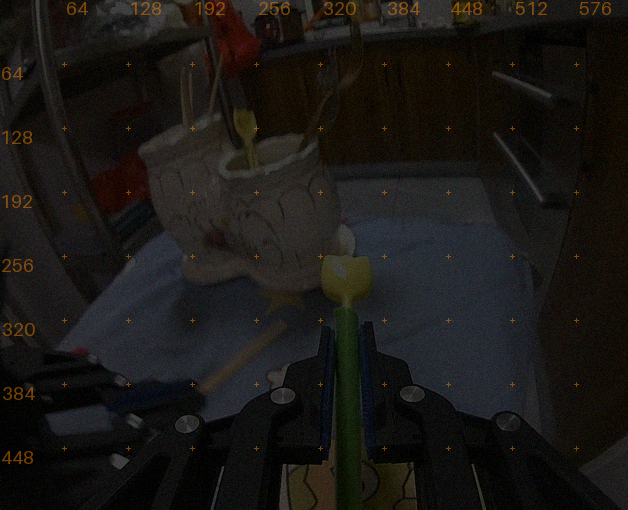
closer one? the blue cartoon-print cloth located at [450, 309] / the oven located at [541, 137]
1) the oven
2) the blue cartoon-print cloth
2
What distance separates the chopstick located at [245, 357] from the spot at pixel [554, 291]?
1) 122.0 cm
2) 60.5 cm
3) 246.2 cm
2
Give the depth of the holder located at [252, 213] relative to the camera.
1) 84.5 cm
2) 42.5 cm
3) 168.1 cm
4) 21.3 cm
4
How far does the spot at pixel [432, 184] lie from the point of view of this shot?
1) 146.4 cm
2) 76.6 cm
1
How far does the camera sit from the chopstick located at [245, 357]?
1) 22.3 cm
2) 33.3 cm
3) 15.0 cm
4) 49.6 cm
1
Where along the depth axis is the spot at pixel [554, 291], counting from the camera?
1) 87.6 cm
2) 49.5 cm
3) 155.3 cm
2
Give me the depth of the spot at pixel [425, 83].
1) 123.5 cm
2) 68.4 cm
1
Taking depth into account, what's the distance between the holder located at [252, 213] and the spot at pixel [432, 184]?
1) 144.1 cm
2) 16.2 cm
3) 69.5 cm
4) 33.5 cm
1
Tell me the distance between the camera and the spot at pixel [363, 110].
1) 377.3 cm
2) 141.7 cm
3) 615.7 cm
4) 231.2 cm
2
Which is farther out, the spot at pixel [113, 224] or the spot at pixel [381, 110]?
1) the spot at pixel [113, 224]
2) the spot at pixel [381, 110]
2
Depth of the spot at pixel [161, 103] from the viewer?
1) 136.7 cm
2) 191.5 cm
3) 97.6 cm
3
